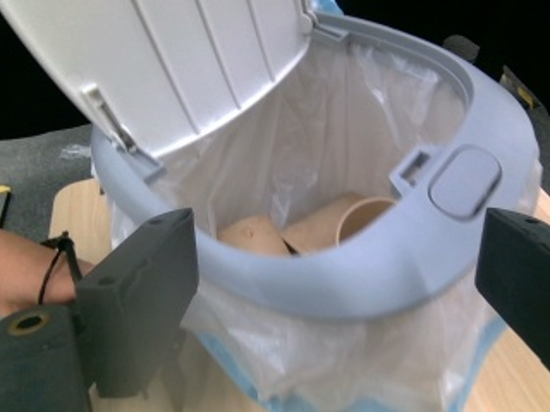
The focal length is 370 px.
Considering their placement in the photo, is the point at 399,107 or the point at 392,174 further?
the point at 399,107

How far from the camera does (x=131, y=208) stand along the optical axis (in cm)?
16.1

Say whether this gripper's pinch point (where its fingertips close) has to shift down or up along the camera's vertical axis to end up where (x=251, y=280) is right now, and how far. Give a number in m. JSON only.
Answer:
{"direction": "down", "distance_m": 0.020}

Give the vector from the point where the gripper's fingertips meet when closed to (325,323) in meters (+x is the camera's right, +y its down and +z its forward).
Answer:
(0.000, 0.035, 0.019)

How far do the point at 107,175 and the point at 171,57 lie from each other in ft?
0.234

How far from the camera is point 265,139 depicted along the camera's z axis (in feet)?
1.013

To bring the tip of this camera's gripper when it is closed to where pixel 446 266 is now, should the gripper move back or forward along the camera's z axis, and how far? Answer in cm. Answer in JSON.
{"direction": "forward", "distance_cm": 1.8}

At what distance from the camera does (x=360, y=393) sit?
0.197 meters

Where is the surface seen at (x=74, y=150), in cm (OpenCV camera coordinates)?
(-81.7, -23.0, 159.5)

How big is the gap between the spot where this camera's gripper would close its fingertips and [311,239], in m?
0.248

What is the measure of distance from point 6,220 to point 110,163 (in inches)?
59.42

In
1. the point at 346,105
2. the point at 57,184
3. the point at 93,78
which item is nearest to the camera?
the point at 93,78

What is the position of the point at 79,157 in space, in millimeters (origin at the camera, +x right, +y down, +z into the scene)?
(-783, -198, 1568)

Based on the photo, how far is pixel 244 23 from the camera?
22.0 cm

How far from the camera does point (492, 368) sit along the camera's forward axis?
0.325 metres

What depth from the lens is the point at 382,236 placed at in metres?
0.135

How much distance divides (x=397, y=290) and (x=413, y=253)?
0.016 metres

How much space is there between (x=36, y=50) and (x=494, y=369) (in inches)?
15.75

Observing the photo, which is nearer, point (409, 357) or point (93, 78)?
point (409, 357)

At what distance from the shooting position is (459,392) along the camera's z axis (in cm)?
17.2

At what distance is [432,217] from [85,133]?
5.814 ft

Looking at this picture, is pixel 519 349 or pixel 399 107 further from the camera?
pixel 519 349

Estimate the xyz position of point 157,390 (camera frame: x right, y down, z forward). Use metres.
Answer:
(-0.107, 0.170, 0.352)

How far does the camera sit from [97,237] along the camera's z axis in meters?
0.476

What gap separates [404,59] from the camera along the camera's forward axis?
0.229 meters

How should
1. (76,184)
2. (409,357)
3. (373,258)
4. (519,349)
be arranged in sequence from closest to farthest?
(373,258) < (409,357) < (519,349) < (76,184)

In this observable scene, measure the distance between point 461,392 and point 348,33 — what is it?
0.722 feet
